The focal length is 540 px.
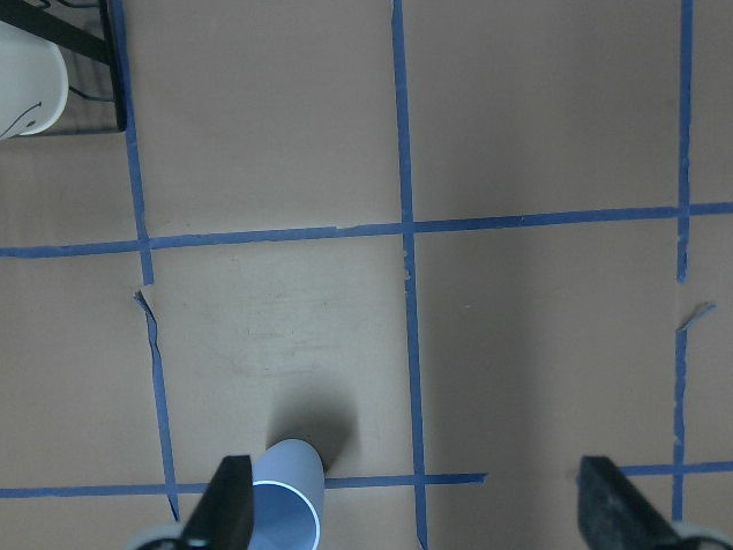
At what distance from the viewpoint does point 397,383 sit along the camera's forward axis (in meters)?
0.495

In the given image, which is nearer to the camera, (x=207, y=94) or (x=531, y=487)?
(x=207, y=94)

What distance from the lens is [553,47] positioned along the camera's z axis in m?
0.452

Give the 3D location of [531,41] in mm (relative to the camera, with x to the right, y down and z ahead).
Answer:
(140, -198, 452)

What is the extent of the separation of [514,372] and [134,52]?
0.441 m

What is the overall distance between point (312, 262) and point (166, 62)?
214mm

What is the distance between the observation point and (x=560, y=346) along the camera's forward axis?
1.588 feet

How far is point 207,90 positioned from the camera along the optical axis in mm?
469

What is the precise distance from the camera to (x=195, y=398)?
0.505 m

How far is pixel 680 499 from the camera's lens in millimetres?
497

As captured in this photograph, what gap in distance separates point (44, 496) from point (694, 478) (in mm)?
623

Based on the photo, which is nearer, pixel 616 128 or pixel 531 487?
pixel 616 128

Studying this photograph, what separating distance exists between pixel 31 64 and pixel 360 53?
9.71 inches

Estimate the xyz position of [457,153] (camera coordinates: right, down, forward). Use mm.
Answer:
(79, -106, 467)

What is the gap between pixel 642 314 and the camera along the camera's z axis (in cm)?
47.7

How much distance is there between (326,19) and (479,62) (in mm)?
136

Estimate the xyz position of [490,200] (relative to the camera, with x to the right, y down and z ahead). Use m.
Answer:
(0.109, -0.066, 0.471)

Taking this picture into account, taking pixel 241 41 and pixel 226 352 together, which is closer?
pixel 241 41

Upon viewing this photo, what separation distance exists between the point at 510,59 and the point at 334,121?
0.159 meters

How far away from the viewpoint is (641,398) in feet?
1.596

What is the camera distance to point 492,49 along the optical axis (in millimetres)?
455
